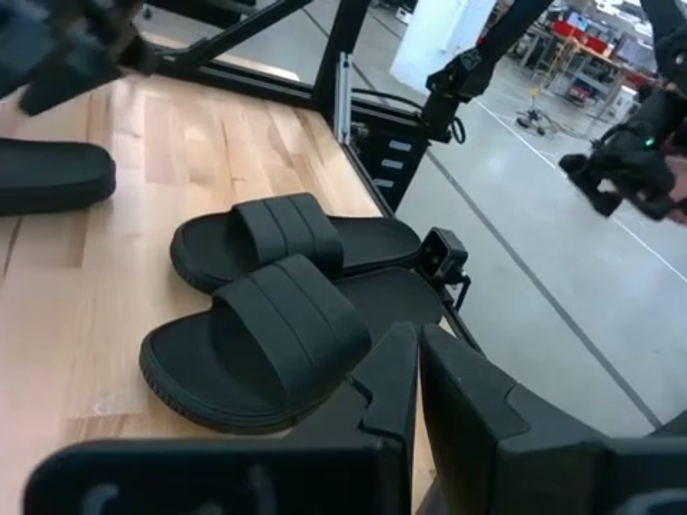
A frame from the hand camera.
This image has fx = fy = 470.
Operator: what depth is the point at (226, 301) at
Measure in metres. Round it.
Robot: Around 0.30 meters
Operator: In this picture, how far from the camera is the point at (587, 118)? Measure in metres. Round it.
Robot: Around 4.29 meters
Operator: Checking: how far is the point at (232, 95) from my camera right now? Measure in metres. Round it.
Robot: Around 0.65 meters
Operator: how far away is the point at (530, 356) from the point at (587, 118)
Measure in metres. Round it.
Robot: Around 3.53 meters
Operator: depth from camera for the point at (530, 356)
Measure in metres. Round it.
Robot: Around 1.67 meters
Operator: Pick the nearer of the point at (59, 341) and the point at (192, 225).
Robot: The point at (59, 341)
Operator: Tell me the distance between the point at (232, 95) and the point at (651, 405). Measure in metres. Round it.
Robot: Around 1.85 meters
